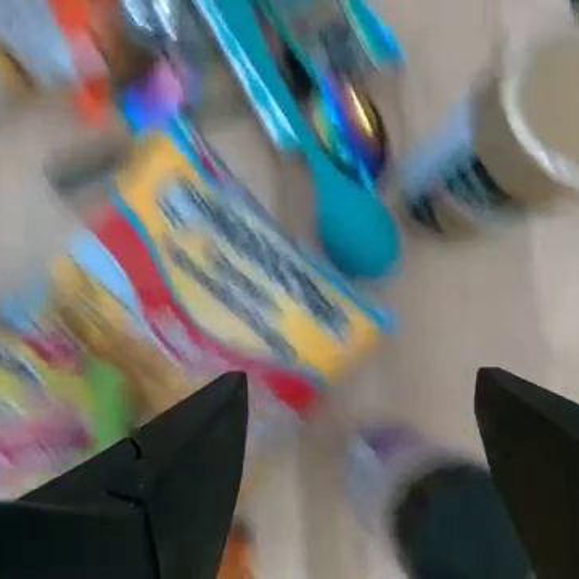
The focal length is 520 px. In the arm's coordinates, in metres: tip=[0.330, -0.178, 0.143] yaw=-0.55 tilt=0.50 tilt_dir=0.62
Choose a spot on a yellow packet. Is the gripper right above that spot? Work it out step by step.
Yellow packet: at (225, 258)
Spot straight below the gripper: (277, 369)
Gap right in the picture: about -0.023 m
Gap up in the picture: about 0.047 m
Picture right, in the arm's axes = (cos(yaw), sin(yaw)) = (cos(-0.55), sin(-0.55)) = (0.853, -0.523)
Picture up, in the arm's axes = (-sin(yaw), cos(yaw)) = (0.523, 0.853)
Move = gap right * picture right + gap up * picture up = -0.023 * (0.853, -0.523) + 0.047 * (0.523, 0.853) = (0.005, 0.052) m
Target = tip + move = (0.330, -0.178) + (0.005, 0.052) = (0.335, -0.126) m
Length of the move = sqrt(0.005^2 + 0.052^2) = 0.052 m
Lined up (within 0.02 m)? 0.052 >= 0.02, so no
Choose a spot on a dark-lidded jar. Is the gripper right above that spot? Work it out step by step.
Dark-lidded jar: at (443, 523)
Spot straight below the gripper: (277, 369)
Gap right in the picture: about 0.040 m
Gap up in the picture: about -0.044 m
Picture right, in the arm's axes = (cos(yaw), sin(yaw)) = (cos(-0.55), sin(-0.55)) = (0.853, -0.523)
Picture up, in the arm's axes = (-sin(yaw), cos(yaw)) = (0.523, 0.853)
Move = gap right * picture right + gap up * picture up = 0.040 * (0.853, -0.523) + (-0.044) * (0.523, 0.853) = (0.011, -0.058) m
Target = tip + move = (0.330, -0.178) + (0.011, -0.058) = (0.341, -0.236) m
Length of the move = sqrt(0.011^2 + (-0.058)^2) = 0.059 m
Lined up (within 0.02 m)? 0.059 >= 0.02, so no
